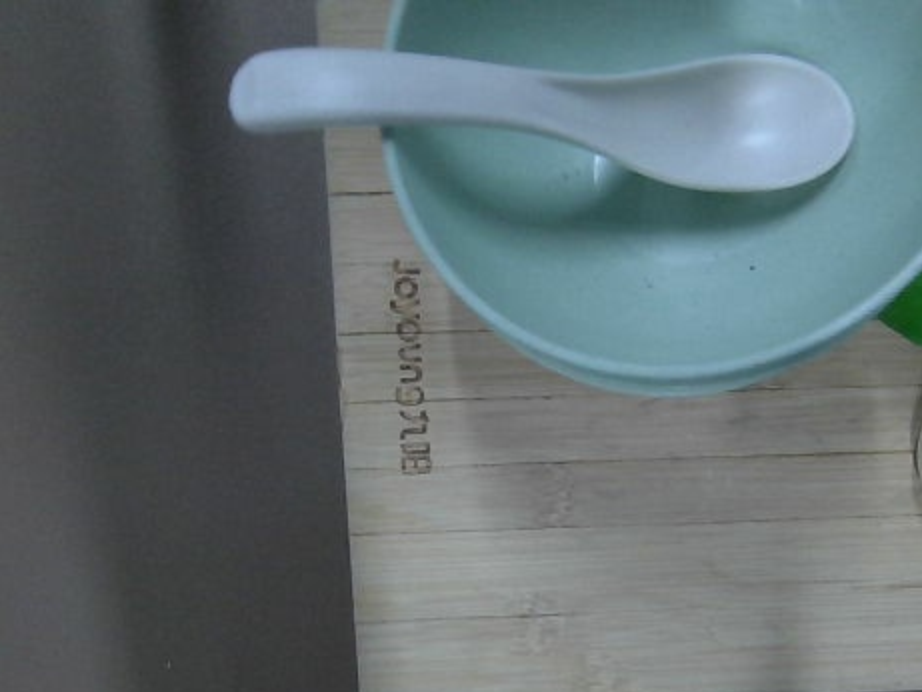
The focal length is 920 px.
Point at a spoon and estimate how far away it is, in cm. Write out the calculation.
Position in the image: (755, 121)
Opposite edges: (232, 115), (852, 124)
Size in pixels = √((852 − 232)² + (124 − 115)²) = 620 px
True size ≈ 15.0 cm
Distance from the camera = focal length × true size ÷ size in pixels = 920 × 15.0 ÷ 620 = 22.3 cm
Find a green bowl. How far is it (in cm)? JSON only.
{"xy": [639, 285], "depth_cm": 24.7}
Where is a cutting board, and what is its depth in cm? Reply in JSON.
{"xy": [567, 541], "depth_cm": 31.6}
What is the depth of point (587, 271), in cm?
24.5
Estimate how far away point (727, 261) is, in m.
0.246
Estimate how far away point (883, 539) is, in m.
0.320
